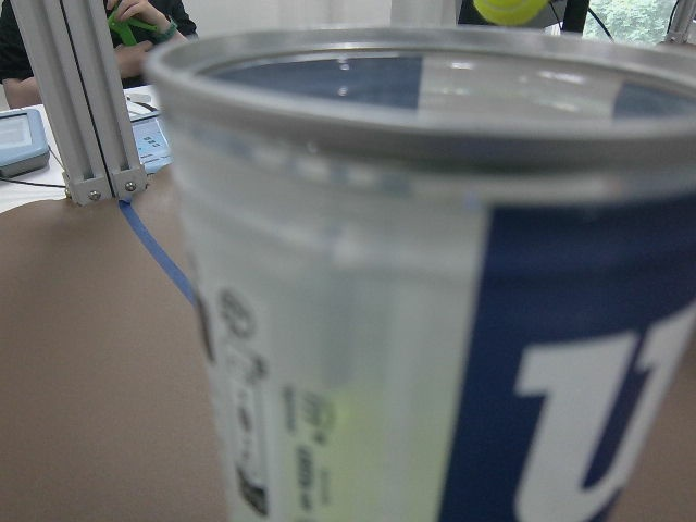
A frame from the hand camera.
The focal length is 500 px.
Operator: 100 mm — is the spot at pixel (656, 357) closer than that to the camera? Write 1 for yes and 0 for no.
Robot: 0
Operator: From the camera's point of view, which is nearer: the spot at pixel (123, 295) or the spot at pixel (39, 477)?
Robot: The spot at pixel (39, 477).
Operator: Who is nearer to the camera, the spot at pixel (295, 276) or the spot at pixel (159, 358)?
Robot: The spot at pixel (295, 276).
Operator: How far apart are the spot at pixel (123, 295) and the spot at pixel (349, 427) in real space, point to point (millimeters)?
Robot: ~287 mm.
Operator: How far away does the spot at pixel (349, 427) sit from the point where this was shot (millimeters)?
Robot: ~130 mm.
